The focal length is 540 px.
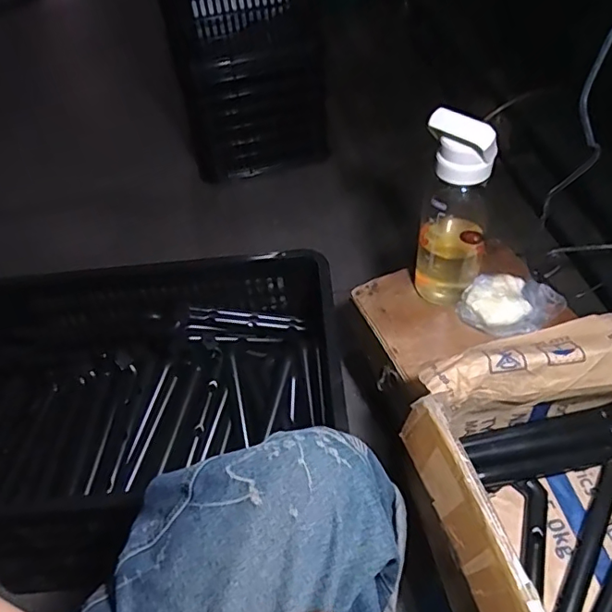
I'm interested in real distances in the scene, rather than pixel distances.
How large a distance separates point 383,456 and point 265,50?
34.25 inches

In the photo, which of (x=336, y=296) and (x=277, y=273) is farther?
(x=336, y=296)

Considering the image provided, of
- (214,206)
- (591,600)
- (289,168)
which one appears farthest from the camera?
(214,206)

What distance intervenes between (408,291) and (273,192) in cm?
69.9

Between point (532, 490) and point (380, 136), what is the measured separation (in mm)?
988

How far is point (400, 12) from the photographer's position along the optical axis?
5.372 feet

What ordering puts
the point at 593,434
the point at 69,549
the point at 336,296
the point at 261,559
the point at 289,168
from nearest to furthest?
1. the point at 261,559
2. the point at 593,434
3. the point at 69,549
4. the point at 336,296
5. the point at 289,168

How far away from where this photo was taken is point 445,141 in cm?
62.2

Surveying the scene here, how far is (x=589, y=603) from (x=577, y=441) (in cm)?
16.2

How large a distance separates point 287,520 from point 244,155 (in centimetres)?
110.5

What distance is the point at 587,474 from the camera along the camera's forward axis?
620 millimetres

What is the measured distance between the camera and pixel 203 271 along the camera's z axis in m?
0.804

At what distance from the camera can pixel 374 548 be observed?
0.419 metres

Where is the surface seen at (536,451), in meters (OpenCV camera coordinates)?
(0.260, 0.164, 0.606)

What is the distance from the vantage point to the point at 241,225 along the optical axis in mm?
1479

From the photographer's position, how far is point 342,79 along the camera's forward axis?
3.990 ft

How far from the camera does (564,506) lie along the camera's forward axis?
0.604 meters

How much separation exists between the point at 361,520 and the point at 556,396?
0.970 ft

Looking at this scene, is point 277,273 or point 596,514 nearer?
point 596,514

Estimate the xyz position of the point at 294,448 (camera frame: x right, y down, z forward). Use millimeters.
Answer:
(-9, 115, 434)

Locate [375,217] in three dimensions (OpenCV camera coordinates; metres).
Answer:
(0.169, -0.214, 1.301)

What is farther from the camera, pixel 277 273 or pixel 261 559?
pixel 277 273

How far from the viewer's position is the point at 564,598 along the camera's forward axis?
543mm
